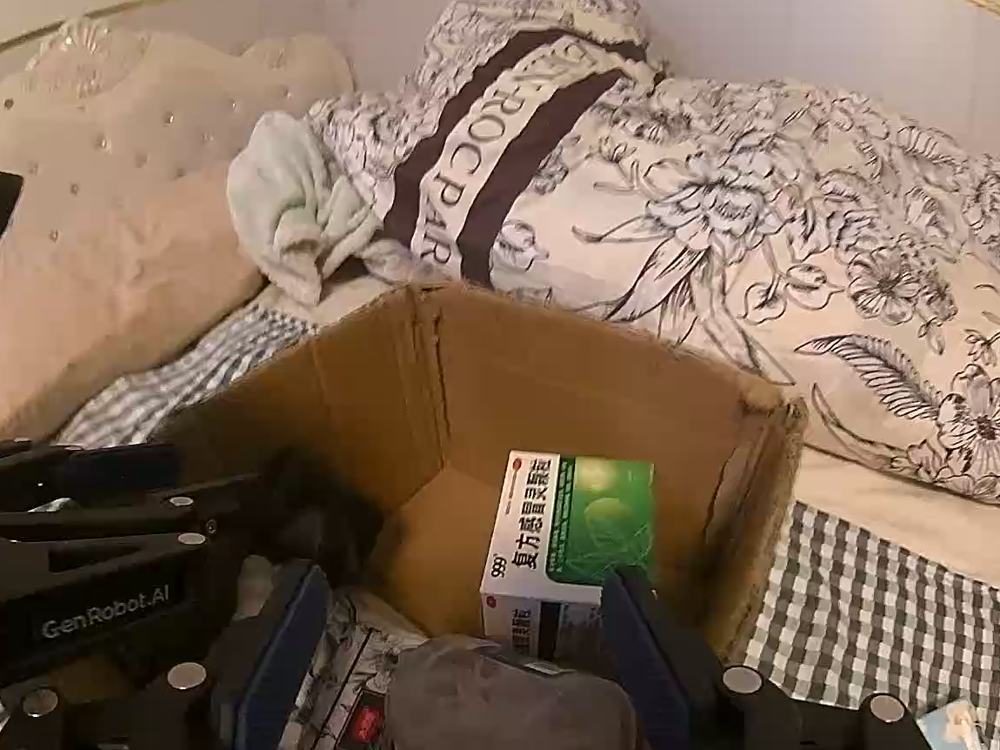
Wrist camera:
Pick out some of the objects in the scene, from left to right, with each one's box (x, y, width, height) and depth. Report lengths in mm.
- light green towel: [227, 111, 196, 196], 598 mm
- cardboard box: [480, 451, 174, 221], 245 mm

